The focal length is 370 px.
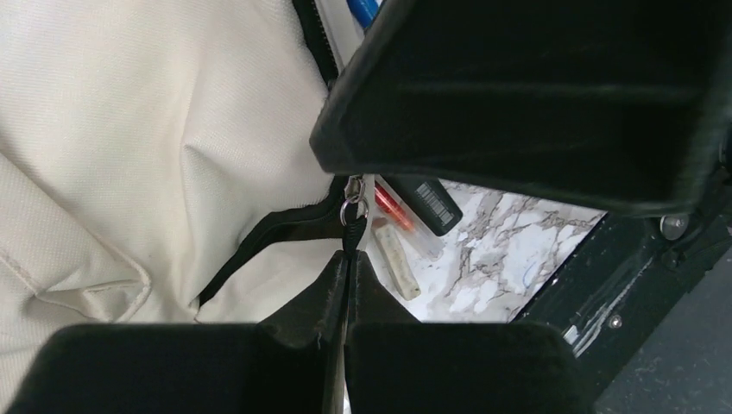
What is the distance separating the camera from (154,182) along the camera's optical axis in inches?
6.88

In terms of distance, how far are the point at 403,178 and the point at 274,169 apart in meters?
0.095

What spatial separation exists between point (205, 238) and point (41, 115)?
0.078 metres

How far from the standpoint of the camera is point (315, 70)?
6.35 inches

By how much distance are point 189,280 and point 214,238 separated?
0.028 metres

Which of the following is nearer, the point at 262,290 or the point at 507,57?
the point at 507,57

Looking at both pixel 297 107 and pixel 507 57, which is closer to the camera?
pixel 507 57

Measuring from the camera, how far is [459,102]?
7.7cm

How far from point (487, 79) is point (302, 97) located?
105mm

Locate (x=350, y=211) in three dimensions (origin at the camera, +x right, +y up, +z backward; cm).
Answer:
(-0.8, 0.0, -15.6)

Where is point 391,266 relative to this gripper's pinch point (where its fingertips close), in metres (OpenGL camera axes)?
(0.021, -0.016, -0.089)

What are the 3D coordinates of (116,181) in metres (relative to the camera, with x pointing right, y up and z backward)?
(-0.113, 0.013, -0.164)

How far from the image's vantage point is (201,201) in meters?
0.169

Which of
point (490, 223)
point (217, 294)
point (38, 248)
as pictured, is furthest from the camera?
point (490, 223)

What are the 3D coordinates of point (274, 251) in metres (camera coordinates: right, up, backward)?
(-0.049, -0.021, -0.193)

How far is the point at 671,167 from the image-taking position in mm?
62

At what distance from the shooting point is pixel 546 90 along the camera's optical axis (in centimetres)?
6.8

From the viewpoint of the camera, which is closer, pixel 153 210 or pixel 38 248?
pixel 38 248

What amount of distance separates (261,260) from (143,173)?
0.069m

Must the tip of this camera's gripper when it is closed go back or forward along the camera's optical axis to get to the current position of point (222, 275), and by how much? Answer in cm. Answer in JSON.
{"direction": "forward", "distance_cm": 4.6}

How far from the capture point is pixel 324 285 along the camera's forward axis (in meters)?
0.104

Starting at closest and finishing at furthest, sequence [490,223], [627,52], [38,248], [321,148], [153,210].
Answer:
[627,52], [321,148], [38,248], [153,210], [490,223]

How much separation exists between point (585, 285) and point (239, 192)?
286 millimetres

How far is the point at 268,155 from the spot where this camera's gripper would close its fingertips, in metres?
0.057

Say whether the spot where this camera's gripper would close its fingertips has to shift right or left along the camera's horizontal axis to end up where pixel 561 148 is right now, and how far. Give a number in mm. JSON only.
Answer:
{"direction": "right", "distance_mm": 46}

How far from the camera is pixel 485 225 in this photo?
27.4 cm

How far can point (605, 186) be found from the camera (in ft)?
0.229
